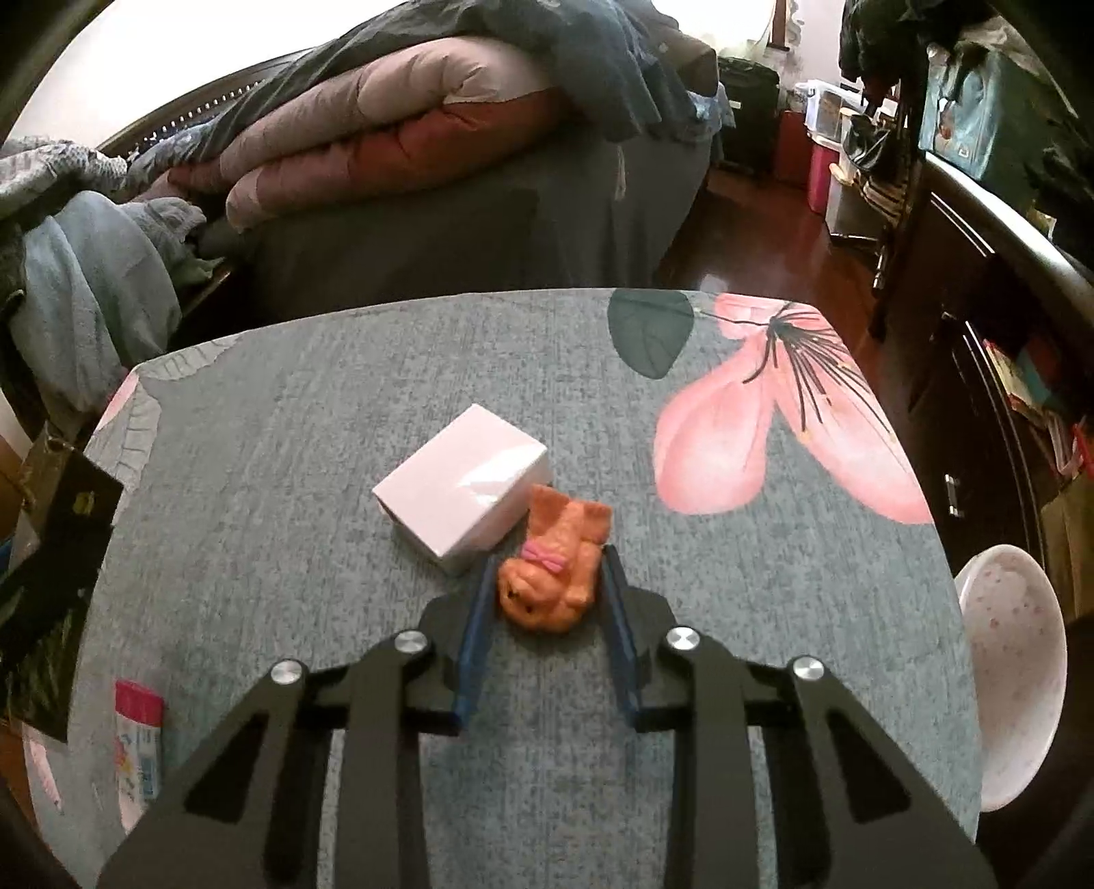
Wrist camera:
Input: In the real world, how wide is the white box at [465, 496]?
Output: approximately 5.0 centimetres
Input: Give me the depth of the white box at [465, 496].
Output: approximately 12.5 centimetres
